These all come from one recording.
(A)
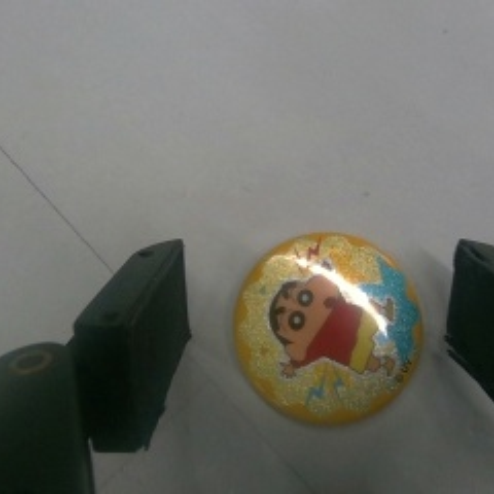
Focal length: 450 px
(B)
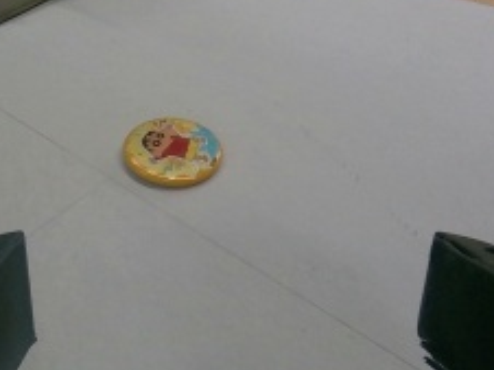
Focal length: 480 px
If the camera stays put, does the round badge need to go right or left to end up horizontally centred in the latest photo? Right
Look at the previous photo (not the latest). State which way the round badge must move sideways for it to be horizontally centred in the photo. Left
